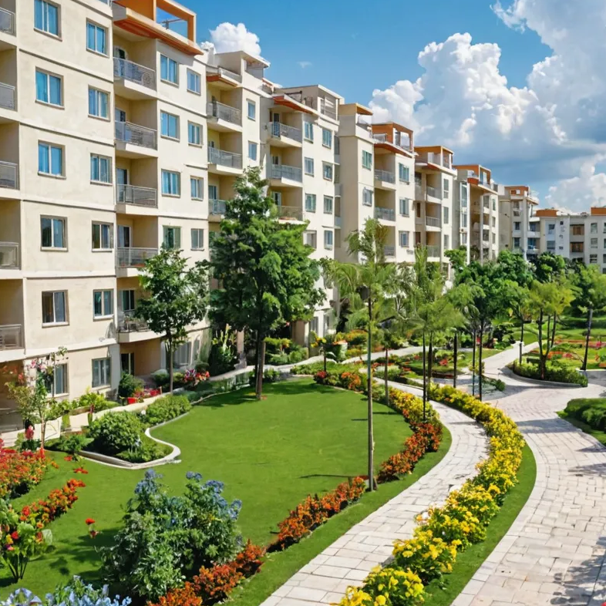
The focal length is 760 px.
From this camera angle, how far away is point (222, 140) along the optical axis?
41.1m

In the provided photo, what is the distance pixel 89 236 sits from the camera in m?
29.2

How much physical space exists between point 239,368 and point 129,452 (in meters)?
16.7

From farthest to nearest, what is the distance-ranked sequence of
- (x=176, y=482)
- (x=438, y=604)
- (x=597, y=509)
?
(x=176, y=482) > (x=597, y=509) > (x=438, y=604)

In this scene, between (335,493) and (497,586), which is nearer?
(497,586)

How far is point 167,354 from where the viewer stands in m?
34.3

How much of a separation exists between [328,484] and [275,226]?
649 inches

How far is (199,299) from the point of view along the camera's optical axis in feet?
107

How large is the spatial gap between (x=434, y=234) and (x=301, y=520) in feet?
173

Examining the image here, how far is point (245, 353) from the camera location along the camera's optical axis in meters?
41.7

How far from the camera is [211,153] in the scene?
39.1 metres

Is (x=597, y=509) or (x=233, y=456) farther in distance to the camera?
(x=233, y=456)

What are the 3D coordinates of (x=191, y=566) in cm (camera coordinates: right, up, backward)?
(-193, -455, -1305)

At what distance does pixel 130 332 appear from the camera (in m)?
31.2

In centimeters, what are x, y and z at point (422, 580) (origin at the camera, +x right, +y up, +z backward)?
(194, -453, -1219)

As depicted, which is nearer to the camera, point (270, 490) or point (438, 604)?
point (438, 604)

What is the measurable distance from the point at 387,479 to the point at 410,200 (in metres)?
42.5

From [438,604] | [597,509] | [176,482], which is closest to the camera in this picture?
[438,604]

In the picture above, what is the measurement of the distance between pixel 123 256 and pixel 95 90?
6.53 meters

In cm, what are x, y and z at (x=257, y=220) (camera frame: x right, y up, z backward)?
(-192, 344, -3236)

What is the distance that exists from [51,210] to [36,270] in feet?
7.59

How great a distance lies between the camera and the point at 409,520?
624 inches

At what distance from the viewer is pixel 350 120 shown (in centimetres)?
5203
